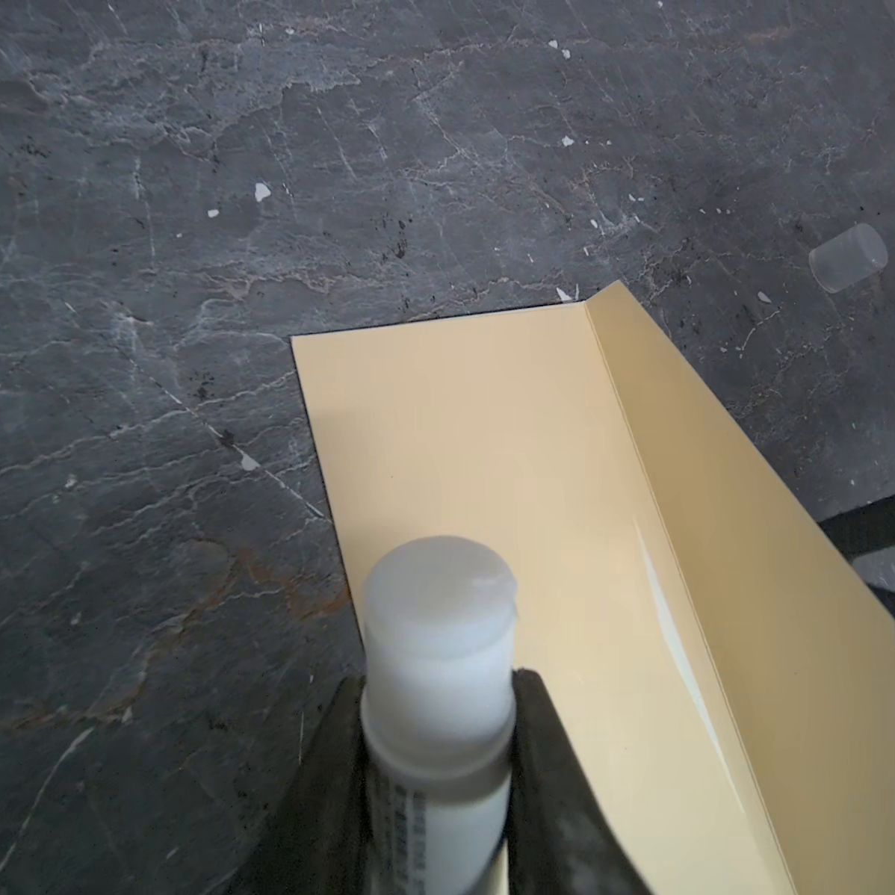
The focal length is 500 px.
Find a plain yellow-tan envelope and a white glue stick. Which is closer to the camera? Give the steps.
Plain yellow-tan envelope: at (533, 431), depth ≈ 16.6 cm
White glue stick: at (438, 608), depth ≈ 6.9 cm
Depths: 6.9 < 16.6
Closer: white glue stick
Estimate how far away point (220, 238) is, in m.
0.142
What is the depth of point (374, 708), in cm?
7.2
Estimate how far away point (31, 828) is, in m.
0.094
